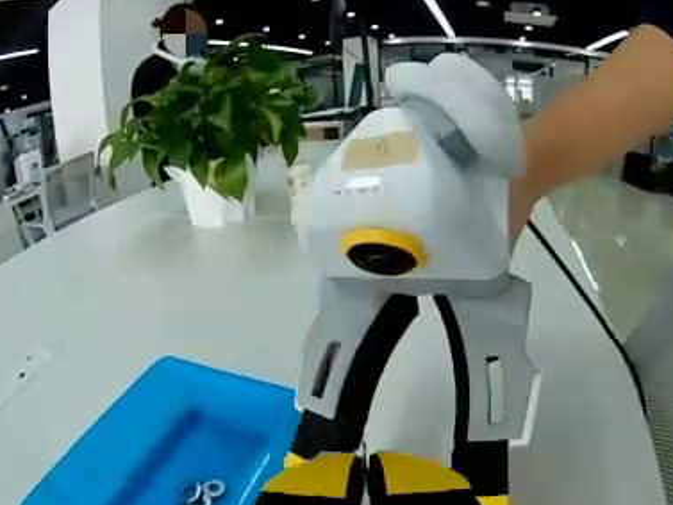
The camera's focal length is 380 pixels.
The camera is separated from point (x=664, y=254) by 2.19 meters.
As far as I can tell, point (x=639, y=298) is 1.71 meters from the camera.
The nearer to the camera, of point (x=182, y=284) and point (x=443, y=277), is point (x=443, y=277).
Of point (x=552, y=47) and point (x=388, y=195), the shallower in depth is point (x=388, y=195).
Point (x=122, y=68) appears at a camera distance of 2.54 meters.
Measured in 3D, the distance from point (x=552, y=47) to point (x=182, y=284) is 6.26 meters.
